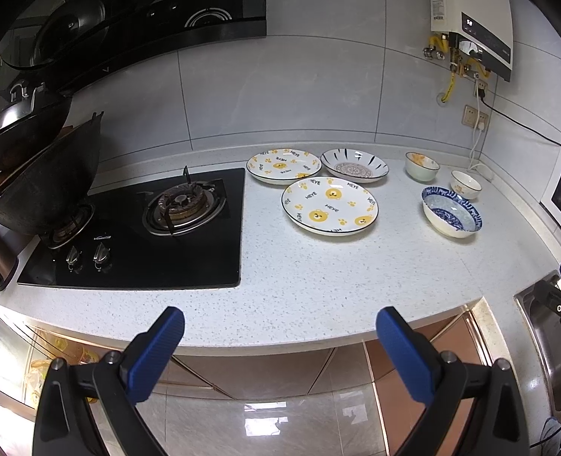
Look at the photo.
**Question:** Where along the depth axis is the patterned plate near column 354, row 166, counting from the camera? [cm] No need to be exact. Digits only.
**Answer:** 63

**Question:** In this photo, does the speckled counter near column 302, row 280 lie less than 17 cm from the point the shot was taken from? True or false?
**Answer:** False.

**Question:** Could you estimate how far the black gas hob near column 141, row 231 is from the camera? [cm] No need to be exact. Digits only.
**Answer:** 43

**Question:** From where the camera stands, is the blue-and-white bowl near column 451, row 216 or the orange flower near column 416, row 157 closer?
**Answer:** blue-and-white bowl

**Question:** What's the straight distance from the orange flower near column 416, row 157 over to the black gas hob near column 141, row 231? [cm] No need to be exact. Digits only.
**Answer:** 78

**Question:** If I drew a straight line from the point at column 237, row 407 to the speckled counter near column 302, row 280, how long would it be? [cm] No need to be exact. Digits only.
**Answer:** 83

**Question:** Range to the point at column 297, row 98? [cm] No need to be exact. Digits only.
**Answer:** 57

